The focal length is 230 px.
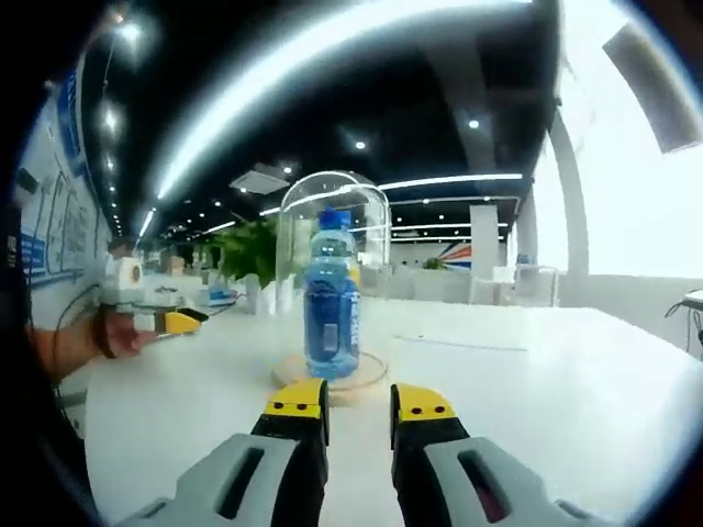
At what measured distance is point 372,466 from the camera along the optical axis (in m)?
0.132

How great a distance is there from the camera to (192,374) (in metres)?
0.236

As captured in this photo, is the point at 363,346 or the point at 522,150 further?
the point at 522,150

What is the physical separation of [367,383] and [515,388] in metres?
0.198

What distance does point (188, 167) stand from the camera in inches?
114.28

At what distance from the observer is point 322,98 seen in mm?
2102

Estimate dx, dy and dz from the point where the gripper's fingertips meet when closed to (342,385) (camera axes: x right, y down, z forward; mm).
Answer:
(-34, 78, 119)

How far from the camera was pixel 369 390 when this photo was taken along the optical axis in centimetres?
24.6

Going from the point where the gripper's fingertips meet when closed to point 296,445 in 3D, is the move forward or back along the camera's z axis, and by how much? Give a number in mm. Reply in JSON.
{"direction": "back", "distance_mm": 72}

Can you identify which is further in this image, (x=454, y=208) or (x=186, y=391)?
(x=454, y=208)

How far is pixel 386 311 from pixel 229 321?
543 mm

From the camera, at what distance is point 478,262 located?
4992 mm

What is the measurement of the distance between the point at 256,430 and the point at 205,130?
141.67 inches

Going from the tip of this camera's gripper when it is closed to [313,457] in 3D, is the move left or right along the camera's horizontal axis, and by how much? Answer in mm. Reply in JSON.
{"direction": "left", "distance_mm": 27}

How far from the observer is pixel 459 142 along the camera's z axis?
2.794 m

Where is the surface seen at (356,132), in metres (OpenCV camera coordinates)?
(-0.068, -1.890, 2.769)

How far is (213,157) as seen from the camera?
285.8cm

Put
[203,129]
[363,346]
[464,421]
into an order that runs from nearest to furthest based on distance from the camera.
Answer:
[464,421] < [363,346] < [203,129]

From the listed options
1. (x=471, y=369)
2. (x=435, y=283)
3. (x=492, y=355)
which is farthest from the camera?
(x=435, y=283)

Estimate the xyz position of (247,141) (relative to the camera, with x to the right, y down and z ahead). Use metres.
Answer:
(-1.643, -1.877, 2.686)

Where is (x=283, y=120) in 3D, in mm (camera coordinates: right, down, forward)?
(-994, -1936, 2409)

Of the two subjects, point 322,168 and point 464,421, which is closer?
point 464,421

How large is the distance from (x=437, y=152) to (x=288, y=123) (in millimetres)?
2215

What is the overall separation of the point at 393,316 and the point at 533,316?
508 mm

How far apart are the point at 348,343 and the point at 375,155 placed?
11.846 ft

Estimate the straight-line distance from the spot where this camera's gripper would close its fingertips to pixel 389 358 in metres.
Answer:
0.271

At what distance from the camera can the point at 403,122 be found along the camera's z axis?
2.532 meters
